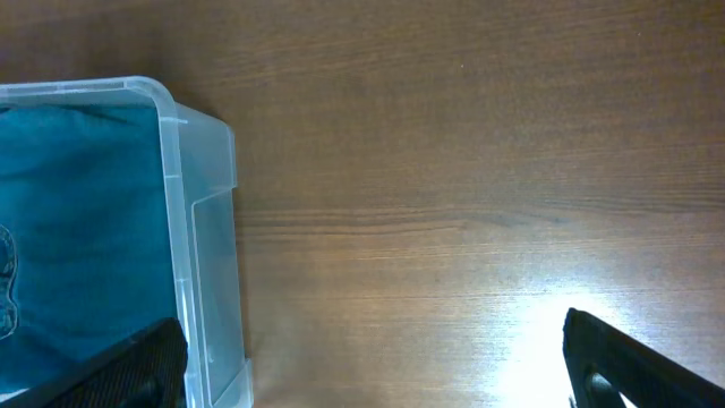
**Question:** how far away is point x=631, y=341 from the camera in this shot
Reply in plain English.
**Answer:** The distance from the camera to point x=631, y=341 is 7.4 cm.

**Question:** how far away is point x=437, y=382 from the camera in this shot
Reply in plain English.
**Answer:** The distance from the camera to point x=437, y=382 is 41.0 cm.

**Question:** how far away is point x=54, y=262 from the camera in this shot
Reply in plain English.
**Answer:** The distance from the camera to point x=54, y=262 is 31.4 cm.

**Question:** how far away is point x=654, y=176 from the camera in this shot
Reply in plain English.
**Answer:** The distance from the camera to point x=654, y=176 is 35.8 cm.

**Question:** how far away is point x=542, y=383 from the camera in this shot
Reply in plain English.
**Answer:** The distance from the camera to point x=542, y=383 is 39.4 cm.

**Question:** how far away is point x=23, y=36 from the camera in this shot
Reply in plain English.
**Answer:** The distance from the camera to point x=23, y=36 is 42.8 cm.

